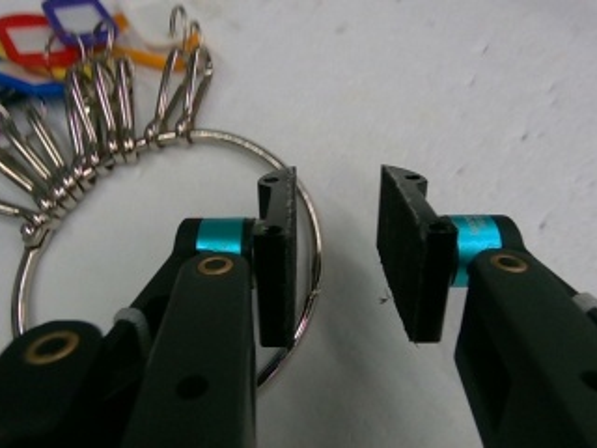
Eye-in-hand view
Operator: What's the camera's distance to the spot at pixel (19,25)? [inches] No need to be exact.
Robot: 6 inches.
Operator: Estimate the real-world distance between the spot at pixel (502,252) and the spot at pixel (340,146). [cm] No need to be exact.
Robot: 7 centimetres.
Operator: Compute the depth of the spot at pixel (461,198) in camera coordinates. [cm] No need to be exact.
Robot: 12 centimetres.
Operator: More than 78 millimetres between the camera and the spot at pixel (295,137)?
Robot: Yes.
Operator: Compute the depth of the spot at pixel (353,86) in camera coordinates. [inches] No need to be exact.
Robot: 6 inches.
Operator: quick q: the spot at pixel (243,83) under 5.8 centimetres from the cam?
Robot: No.
